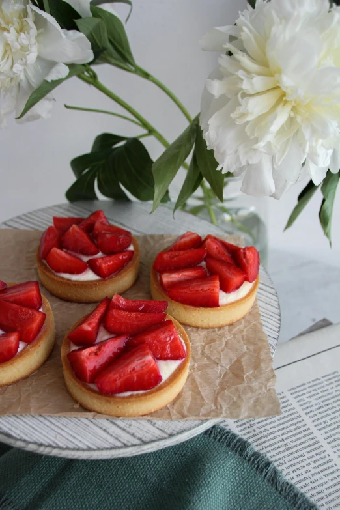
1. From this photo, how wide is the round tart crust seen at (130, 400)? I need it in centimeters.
8.0 centimeters
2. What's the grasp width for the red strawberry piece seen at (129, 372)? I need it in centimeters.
2.7 centimeters
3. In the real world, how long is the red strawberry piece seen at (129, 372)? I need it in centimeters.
4.3 centimeters
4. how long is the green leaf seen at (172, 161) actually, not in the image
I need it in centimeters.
7.6 centimeters
